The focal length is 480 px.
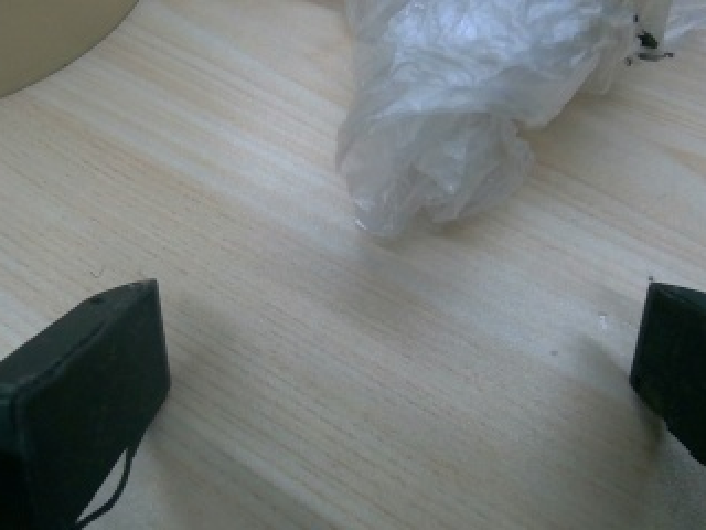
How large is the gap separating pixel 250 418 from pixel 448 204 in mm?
60

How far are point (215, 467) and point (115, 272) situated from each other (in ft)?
0.164

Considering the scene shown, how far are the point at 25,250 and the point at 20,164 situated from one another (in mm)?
27

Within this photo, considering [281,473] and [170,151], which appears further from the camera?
[170,151]

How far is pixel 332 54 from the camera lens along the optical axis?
0.463 ft

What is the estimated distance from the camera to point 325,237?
0.373ft

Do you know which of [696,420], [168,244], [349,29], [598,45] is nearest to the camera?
[696,420]

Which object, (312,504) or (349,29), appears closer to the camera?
(312,504)

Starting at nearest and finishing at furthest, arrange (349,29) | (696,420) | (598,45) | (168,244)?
(696,420) < (598,45) < (168,244) < (349,29)

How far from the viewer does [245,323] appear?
104mm

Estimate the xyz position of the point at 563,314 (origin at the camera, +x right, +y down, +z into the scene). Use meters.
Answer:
(0.046, 0.011, 0.105)

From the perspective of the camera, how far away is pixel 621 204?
0.385 ft

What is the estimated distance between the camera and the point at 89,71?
139 millimetres

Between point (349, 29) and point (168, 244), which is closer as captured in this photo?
point (168, 244)

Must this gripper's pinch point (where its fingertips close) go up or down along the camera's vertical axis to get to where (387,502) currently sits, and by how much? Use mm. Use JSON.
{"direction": "down", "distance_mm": 38}

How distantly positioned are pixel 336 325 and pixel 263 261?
2.3 cm

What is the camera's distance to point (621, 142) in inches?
4.95

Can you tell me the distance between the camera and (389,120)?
91 mm

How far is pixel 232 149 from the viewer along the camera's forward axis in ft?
0.412

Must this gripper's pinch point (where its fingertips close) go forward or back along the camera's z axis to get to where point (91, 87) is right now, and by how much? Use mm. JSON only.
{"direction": "forward", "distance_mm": 24}

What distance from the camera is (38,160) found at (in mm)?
125

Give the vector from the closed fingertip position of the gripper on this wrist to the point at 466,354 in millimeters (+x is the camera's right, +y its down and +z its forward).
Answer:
(15, 12, -11)

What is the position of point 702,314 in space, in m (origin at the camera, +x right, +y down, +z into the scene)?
(0.051, 0.007, 0.069)

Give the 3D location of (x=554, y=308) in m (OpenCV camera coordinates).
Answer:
(0.044, 0.009, 0.105)

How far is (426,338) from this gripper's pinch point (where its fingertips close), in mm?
15

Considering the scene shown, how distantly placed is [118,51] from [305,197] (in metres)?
0.079

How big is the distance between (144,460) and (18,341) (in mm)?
40
